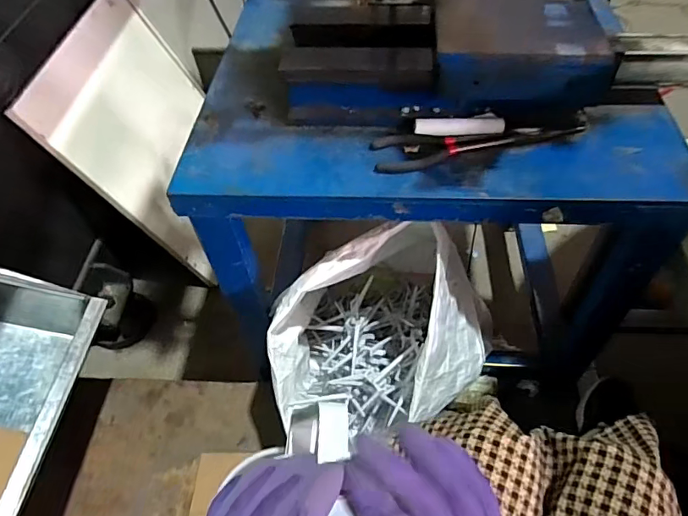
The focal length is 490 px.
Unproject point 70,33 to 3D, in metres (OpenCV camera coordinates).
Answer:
(-0.585, -0.482, 1.089)

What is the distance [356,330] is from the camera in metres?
0.803

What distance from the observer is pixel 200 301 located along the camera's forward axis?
50.50 inches

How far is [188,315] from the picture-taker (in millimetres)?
1275

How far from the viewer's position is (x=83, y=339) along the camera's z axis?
2.645 ft

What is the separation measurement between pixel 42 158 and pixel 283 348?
2.350 feet

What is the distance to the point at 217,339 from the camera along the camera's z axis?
46.39 inches

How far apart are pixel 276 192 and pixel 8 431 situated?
62.6 cm

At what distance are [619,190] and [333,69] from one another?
0.385m

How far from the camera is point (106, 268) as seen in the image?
1.216 meters

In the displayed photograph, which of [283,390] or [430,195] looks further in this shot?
[283,390]

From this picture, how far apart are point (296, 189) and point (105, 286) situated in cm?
82.0

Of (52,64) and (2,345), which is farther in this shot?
(52,64)

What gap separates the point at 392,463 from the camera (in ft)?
1.005

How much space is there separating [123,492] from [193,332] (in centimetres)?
42.3

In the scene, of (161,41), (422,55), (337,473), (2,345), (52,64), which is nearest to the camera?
(337,473)

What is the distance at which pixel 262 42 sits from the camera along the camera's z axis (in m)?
0.810

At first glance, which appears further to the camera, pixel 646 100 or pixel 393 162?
pixel 646 100

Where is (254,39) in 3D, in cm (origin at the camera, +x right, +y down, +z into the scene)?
(-14.7, -36.0, 82.2)

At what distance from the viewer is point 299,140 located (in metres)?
0.654

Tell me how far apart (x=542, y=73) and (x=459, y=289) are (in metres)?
0.344

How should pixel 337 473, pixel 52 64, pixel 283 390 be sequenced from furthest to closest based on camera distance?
pixel 52 64 → pixel 283 390 → pixel 337 473

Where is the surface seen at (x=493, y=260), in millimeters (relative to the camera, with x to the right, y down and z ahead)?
(418, 8, 1351)
